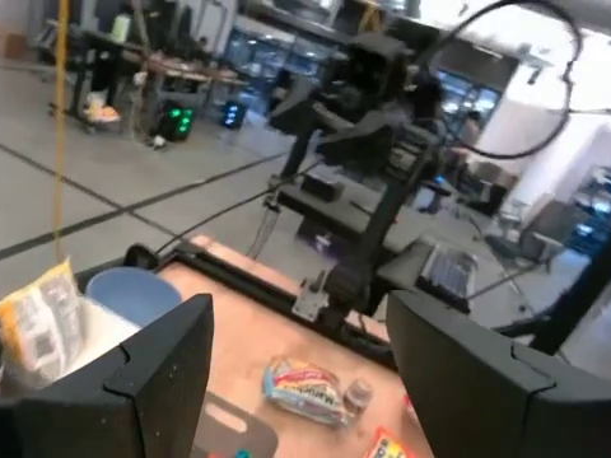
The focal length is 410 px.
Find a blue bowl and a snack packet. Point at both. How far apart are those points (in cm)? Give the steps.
Blue bowl: at (126, 288), depth: about 68.5 cm
Snack packet: at (299, 383), depth: about 64.8 cm
Gap in the image plane: about 31.9 cm
Depth gap = 68.5 - 64.8 = 3.7 cm
Total distance = sqrt(gap in the image plane^2 + depth gap^2) = sqrt(31.9^2 + 3.7^2) = 32.1 cm
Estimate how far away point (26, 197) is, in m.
2.635
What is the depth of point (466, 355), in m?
0.071
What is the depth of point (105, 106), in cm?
434.8
